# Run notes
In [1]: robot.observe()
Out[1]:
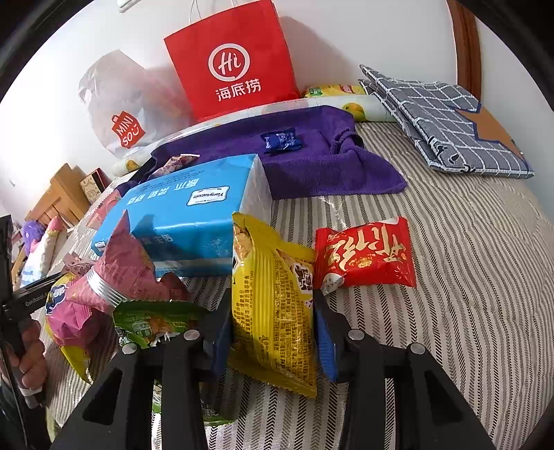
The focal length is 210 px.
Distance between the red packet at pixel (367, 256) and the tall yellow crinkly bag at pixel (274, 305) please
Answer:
6.5 cm
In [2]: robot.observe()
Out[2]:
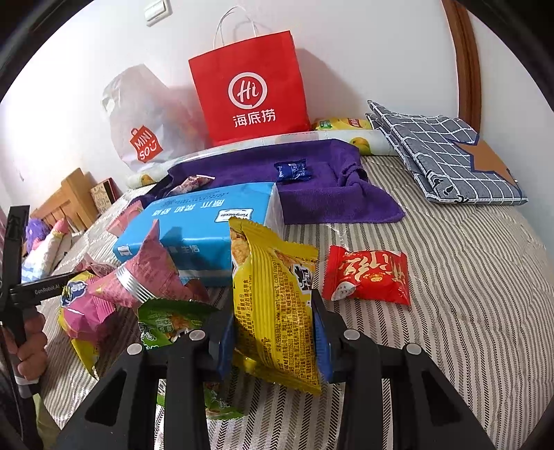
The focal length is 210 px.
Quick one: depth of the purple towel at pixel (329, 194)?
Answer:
20.7 cm
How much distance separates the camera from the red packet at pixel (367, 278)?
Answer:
13.5 cm
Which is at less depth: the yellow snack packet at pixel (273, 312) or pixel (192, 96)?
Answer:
the yellow snack packet at pixel (273, 312)
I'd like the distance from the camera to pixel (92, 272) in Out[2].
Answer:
14.3 cm
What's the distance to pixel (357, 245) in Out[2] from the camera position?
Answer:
19.4 cm
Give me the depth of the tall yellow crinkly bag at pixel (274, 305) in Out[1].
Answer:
8.8 cm
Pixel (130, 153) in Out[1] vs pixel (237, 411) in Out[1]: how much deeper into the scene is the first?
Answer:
33.1 cm
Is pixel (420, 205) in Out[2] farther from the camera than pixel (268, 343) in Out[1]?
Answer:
yes
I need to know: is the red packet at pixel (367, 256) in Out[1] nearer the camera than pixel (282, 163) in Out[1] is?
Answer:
yes
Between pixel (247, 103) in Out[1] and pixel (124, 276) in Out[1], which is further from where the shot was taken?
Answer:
pixel (247, 103) in Out[1]
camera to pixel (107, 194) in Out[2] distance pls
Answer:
68.9 cm
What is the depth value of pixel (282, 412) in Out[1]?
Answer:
8.8 cm
